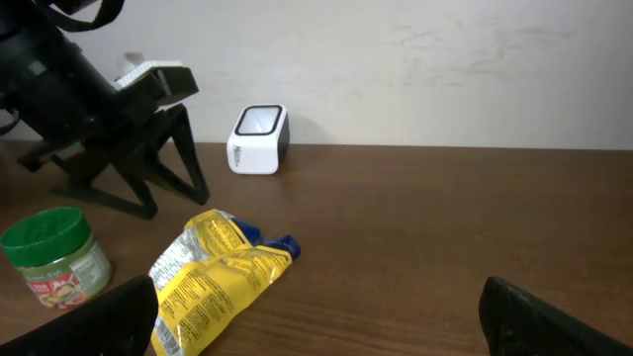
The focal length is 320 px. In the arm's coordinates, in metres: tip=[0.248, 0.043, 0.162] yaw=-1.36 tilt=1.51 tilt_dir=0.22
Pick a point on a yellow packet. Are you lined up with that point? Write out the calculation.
Yellow packet: at (219, 266)
Going straight down, the gripper lands: below the picture
Gap right in the picture: about -0.110 m
Gap up in the picture: about 0.175 m
Picture right, in the arm's axes = (cos(yaw), sin(yaw)) = (cos(-1.36), sin(-1.36)) = (0.209, -0.978)
Picture up, in the arm's axes = (-sin(yaw), cos(yaw)) = (0.978, 0.209)
Move = gap right * picture right + gap up * picture up = -0.110 * (0.209, -0.978) + 0.175 * (0.978, 0.209) = (0.148, 0.144) m
New position = tip + move = (0.248, 0.043) + (0.148, 0.144) = (0.396, 0.187) m
Length of the move = sqrt(0.148^2 + 0.144^2) = 0.206 m
Lined up (within 0.02 m)? 0.206 >= 0.02, so no
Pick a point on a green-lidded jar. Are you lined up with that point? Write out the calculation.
Green-lidded jar: at (49, 245)
Going straight down, the gripper lands: below the picture
Gap right in the picture: about -0.252 m
Gap up in the picture: about 0.157 m
Picture right, in the arm's axes = (cos(yaw), sin(yaw)) = (cos(-1.36), sin(-1.36)) = (0.209, -0.978)
Picture up, in the arm's axes = (-sin(yaw), cos(yaw)) = (0.978, 0.209)
Move = gap right * picture right + gap up * picture up = -0.252 * (0.209, -0.978) + 0.157 * (0.978, 0.209) = (0.101, 0.279) m
New position = tip + move = (0.248, 0.043) + (0.101, 0.279) = (0.349, 0.322) m
Length of the move = sqrt(0.101^2 + 0.279^2) = 0.297 m
Lined up (within 0.02 m)? 0.297 >= 0.02, so no
